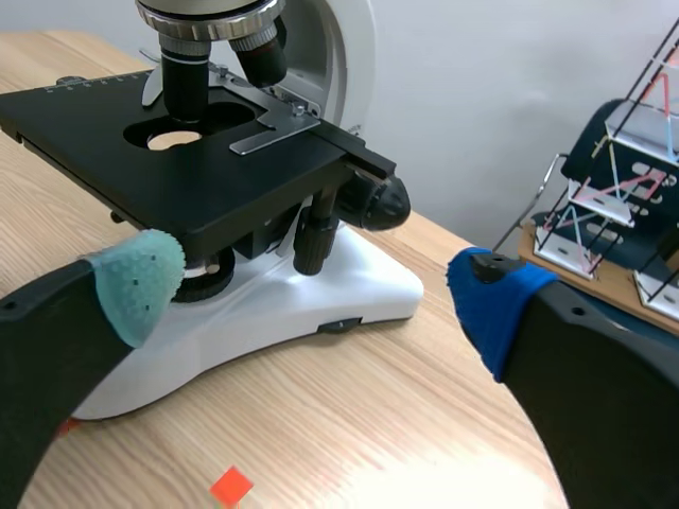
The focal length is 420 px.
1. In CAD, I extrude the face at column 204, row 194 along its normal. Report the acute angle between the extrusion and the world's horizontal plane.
around 90°
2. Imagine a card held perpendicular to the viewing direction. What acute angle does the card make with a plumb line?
around 41°
